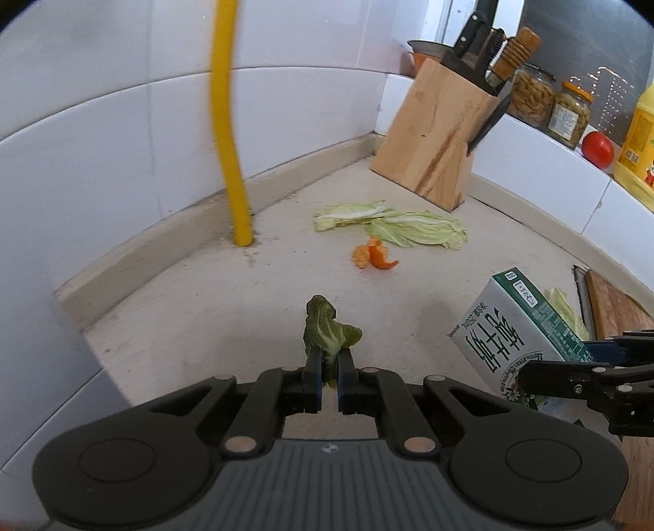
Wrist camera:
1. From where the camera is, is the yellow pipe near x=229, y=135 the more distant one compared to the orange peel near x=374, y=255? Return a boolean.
false
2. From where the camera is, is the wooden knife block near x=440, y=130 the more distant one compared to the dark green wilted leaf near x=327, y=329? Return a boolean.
true
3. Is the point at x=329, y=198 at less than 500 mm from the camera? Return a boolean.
true
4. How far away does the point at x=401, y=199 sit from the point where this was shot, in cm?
43.0
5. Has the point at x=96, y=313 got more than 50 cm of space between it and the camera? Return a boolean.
false
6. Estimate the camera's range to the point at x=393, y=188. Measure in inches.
18.0
